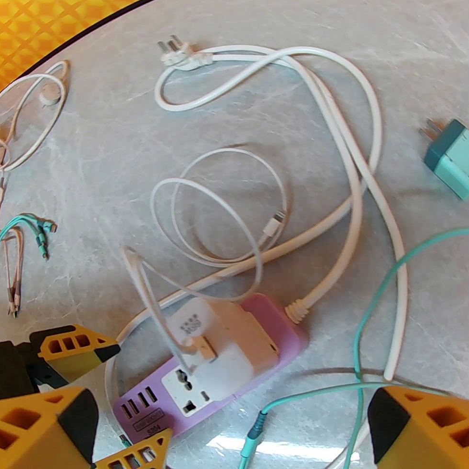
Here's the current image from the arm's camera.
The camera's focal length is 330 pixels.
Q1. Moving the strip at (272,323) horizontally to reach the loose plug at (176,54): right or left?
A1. left

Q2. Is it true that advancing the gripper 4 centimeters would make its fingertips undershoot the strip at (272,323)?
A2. Yes.

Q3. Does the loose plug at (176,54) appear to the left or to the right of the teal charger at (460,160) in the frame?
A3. left

